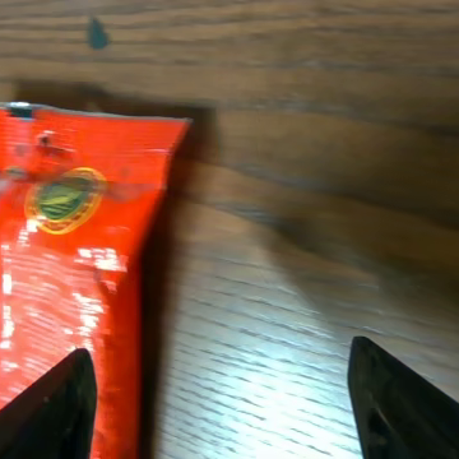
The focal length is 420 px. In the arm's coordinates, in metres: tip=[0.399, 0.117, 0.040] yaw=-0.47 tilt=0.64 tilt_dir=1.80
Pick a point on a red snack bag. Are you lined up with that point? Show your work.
Red snack bag: at (55, 186)
Spot straight below the gripper: (276, 338)
Offset right in the picture ≈ -0.070 m
Offset up in the picture ≈ 0.052 m
Picture right, in the arm's axes = (cos(yaw), sin(yaw)) = (cos(-0.47), sin(-0.47)) = (0.892, -0.453)
Picture up, in the arm's axes = (-sin(yaw), cos(yaw)) = (0.453, 0.892)
Move = offset right × picture right + offset up × picture up = -0.070 × (0.892, -0.453) + 0.052 × (0.453, 0.892) = (-0.039, 0.078) m
Target = tip + move = (0.399, 0.117) + (-0.039, 0.078) = (0.360, 0.195) m
Distance to move = √((-0.039)² + 0.078²) = 0.087 m
Lined up (within 0.02 m)? 0.087 ≥ 0.02, so no
